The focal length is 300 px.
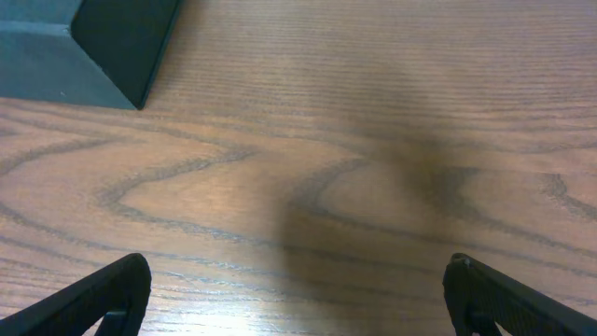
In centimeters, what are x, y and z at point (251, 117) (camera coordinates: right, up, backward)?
(-3.4, 3.8, -23.5)

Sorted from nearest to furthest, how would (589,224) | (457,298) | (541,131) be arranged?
(457,298) < (589,224) < (541,131)

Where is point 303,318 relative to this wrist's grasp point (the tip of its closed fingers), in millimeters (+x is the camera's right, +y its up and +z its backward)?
(5, -57, -87)

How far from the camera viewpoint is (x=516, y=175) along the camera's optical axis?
211 millimetres

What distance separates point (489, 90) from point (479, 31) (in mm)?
61

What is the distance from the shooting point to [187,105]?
24.1 centimetres

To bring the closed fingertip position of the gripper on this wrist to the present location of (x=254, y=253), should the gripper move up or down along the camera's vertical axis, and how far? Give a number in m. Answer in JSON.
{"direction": "down", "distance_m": 0.022}

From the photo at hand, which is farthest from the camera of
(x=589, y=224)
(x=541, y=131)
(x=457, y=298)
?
(x=541, y=131)

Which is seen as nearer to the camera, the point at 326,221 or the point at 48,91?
the point at 326,221

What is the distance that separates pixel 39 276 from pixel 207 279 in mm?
111

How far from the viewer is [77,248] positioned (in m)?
0.20

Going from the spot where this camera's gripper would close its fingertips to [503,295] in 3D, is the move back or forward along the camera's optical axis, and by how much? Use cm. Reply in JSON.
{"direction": "back", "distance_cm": 2.3}

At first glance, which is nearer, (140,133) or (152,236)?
(152,236)

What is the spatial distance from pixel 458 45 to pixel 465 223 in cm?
15.2

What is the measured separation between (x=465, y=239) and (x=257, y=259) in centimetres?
13.5

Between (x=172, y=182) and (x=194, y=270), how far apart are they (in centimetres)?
6.4

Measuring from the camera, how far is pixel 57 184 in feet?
0.72

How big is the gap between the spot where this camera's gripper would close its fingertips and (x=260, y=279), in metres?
0.11

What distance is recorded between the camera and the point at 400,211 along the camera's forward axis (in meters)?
0.20

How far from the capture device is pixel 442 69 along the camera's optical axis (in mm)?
246

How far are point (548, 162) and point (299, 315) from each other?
0.20 meters

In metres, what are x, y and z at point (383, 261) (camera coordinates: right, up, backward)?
(0.056, -0.061, -0.193)

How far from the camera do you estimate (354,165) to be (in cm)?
21.7

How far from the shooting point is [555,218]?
0.20 meters

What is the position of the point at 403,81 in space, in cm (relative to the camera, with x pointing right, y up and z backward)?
(8.6, 6.8, -24.2)

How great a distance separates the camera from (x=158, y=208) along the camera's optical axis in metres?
0.21

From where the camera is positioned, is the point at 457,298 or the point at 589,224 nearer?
the point at 457,298
